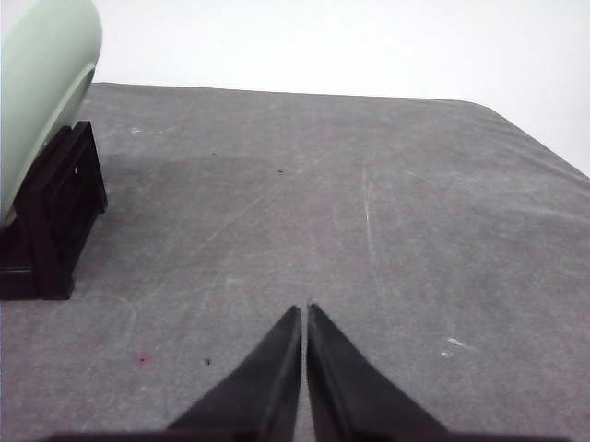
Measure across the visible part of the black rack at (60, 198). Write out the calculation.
True size ~ 14.0 cm
Edges: (20, 299), (91, 128)
Size in pixels = sqrt((91 - 20)**2 + (299 - 128)**2) = 185 px
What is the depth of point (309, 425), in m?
0.220
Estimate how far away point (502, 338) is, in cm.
28.3
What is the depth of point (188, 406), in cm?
22.2
